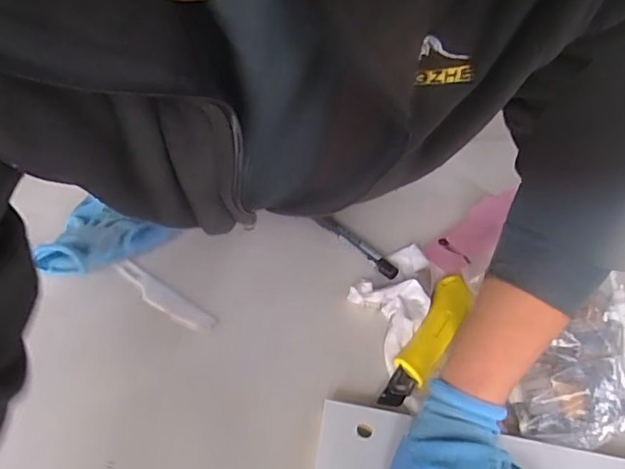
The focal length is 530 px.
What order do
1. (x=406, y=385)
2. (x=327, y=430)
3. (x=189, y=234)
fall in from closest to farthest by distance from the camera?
(x=327, y=430) → (x=406, y=385) → (x=189, y=234)

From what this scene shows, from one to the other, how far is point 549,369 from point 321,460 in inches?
7.43

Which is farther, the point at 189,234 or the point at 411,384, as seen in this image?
the point at 189,234

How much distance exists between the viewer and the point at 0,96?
17.0 cm

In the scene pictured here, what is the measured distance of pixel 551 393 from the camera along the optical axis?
0.409 m

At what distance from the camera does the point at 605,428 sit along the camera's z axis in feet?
1.300

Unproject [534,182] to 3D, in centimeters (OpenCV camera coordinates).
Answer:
(15.7, -3.7, 37.4)

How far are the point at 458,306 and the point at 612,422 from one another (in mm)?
148

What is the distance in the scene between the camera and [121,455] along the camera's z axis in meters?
0.377

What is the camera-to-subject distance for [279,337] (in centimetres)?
47.4

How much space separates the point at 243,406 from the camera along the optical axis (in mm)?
418

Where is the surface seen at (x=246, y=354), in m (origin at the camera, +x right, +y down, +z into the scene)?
(-0.057, 0.104, 0.455)

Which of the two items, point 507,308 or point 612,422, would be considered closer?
point 507,308

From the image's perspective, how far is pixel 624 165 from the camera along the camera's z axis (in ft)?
1.095

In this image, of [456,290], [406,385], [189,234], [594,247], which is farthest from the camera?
[189,234]

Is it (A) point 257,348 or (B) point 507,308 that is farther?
(A) point 257,348

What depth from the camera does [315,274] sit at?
0.531 meters

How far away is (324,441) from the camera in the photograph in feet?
1.265

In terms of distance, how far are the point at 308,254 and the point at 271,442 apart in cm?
20.3

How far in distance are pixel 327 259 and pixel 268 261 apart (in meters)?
0.061

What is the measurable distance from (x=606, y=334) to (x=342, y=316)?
217 millimetres

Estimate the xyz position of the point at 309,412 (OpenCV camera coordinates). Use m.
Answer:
(-0.002, 0.142, 0.421)

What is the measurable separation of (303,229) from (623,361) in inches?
12.23
